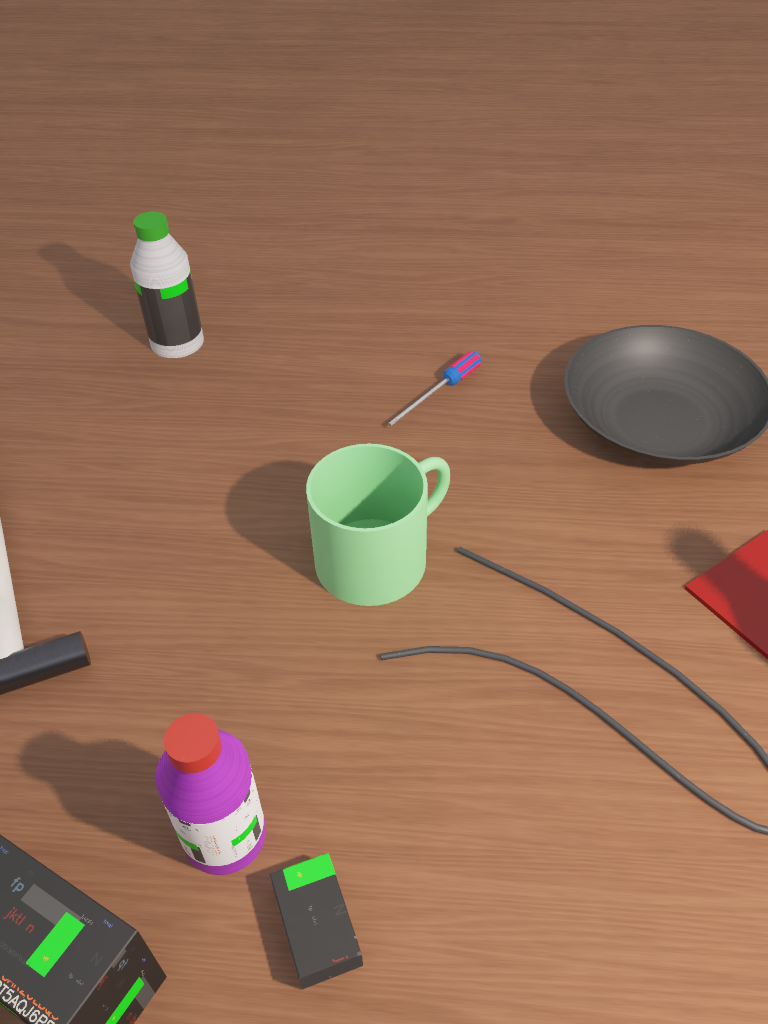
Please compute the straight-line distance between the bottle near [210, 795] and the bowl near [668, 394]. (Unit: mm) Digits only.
581
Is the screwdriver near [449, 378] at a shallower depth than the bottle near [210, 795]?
no
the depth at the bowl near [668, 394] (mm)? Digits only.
887
